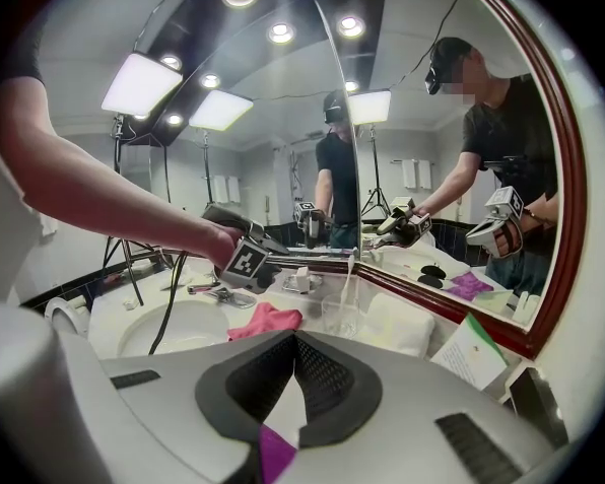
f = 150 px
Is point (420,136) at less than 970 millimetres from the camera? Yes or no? no
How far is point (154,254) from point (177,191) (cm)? Around 77.3 centimetres.
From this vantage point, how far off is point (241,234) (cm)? Its depth is about 23.6 centimetres.
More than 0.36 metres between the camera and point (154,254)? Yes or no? yes
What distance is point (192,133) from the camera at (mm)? Around 1291 millimetres.
